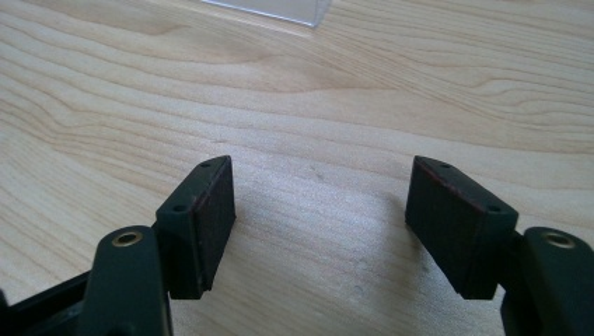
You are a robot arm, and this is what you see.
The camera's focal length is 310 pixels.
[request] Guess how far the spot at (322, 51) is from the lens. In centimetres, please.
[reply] Roughly 15.2 centimetres from the viewpoint.
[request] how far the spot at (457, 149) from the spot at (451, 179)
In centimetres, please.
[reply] Best guess: 5.8 centimetres.
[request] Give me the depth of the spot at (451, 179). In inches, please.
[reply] 3.1 inches or so.
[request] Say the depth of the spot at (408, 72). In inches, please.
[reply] 5.8 inches, roughly.
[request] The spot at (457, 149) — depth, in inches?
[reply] The spot at (457, 149) sits about 5.0 inches away.
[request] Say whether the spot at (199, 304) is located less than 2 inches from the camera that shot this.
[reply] no
